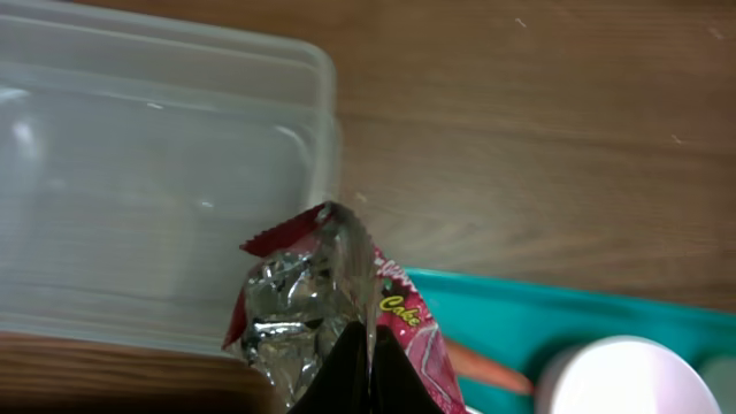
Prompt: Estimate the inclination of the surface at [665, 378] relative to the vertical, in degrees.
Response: 22

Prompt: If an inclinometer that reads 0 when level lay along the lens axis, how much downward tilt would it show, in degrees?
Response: 79

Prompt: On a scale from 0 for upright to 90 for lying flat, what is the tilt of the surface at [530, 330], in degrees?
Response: 89

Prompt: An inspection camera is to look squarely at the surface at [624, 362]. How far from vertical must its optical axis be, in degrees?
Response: 17

